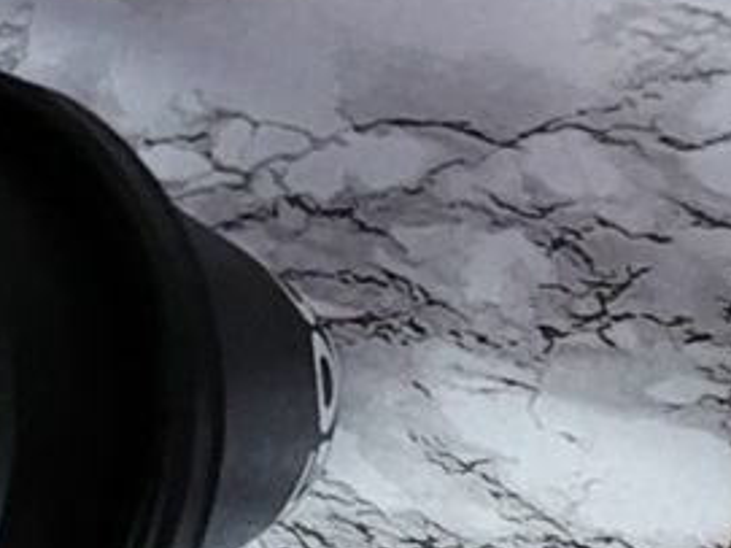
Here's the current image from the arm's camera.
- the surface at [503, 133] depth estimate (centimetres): 20.0
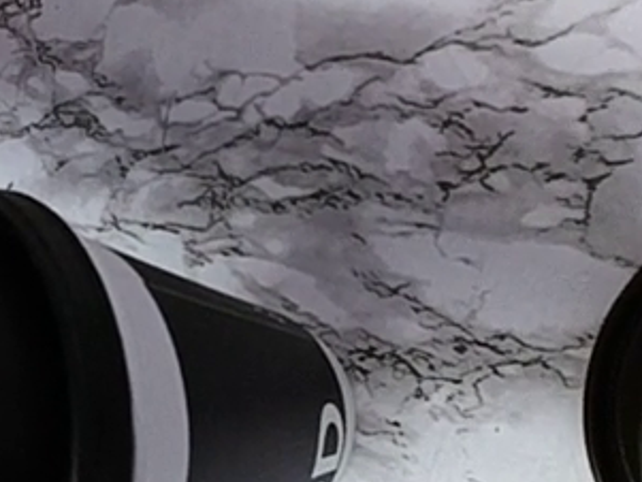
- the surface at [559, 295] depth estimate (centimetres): 18.6
